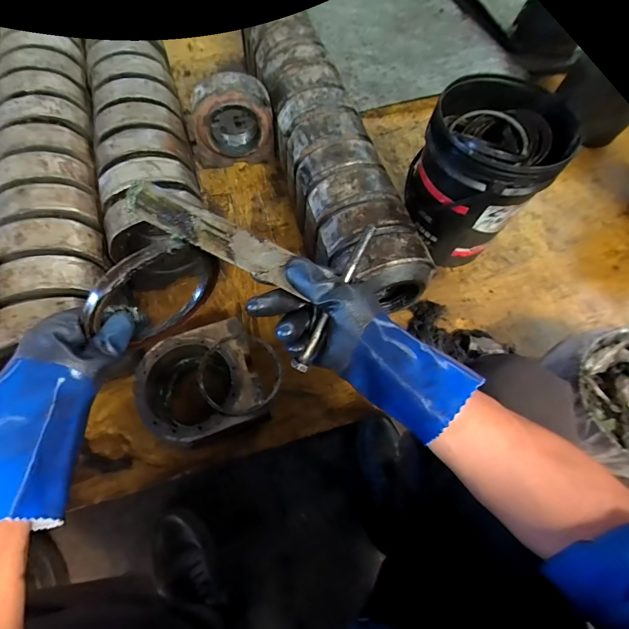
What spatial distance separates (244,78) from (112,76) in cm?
35.8

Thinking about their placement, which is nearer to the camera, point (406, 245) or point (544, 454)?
point (544, 454)

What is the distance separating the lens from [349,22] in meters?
1.708

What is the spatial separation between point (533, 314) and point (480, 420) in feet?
3.191

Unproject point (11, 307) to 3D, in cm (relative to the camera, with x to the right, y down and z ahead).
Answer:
(-55.3, -1.3, 66.1)

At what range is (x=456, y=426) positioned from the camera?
314 millimetres

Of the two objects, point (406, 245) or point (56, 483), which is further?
point (406, 245)

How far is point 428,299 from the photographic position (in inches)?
40.35

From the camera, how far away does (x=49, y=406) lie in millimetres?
290

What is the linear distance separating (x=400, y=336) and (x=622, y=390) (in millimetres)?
828

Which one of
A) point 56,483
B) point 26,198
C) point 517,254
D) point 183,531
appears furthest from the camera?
point 517,254

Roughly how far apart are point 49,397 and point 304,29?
4.229ft

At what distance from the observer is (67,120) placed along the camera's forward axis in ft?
3.004

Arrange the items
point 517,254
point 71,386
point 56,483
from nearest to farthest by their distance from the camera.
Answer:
point 56,483 < point 71,386 < point 517,254

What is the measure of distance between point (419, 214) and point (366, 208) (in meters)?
0.218

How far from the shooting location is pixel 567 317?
110.0 centimetres

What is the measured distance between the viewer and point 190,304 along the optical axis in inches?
18.03

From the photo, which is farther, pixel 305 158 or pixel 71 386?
pixel 305 158

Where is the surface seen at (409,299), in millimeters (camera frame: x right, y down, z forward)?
(232, -37, 885)

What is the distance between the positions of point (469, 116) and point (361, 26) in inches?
48.73

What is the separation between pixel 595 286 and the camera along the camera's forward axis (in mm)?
1156

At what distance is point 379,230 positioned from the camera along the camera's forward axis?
80.6 cm

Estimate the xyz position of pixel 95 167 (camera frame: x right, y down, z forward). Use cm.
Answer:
(-54.9, -36.9, 90.7)
